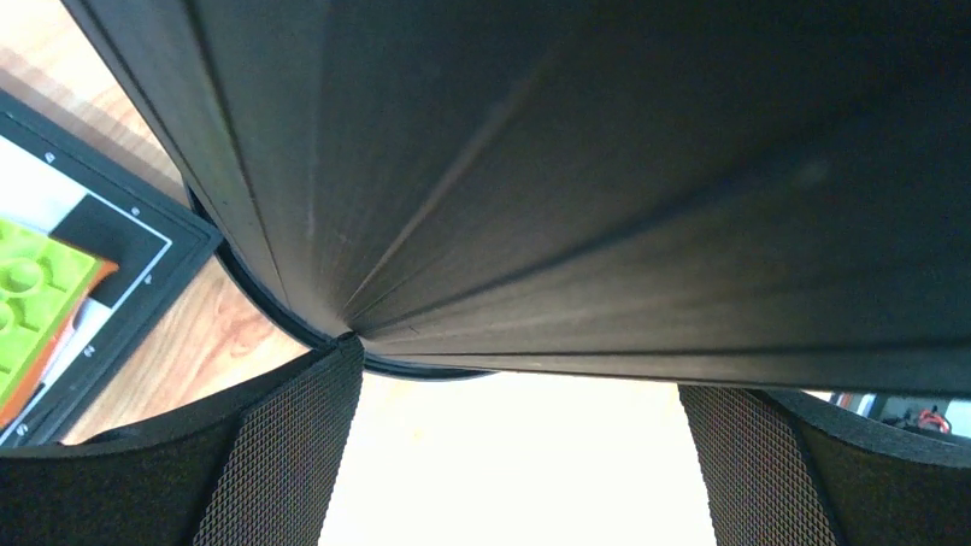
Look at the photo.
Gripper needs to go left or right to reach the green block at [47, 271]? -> Left, I think.
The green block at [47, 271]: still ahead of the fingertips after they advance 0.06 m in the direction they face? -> No.
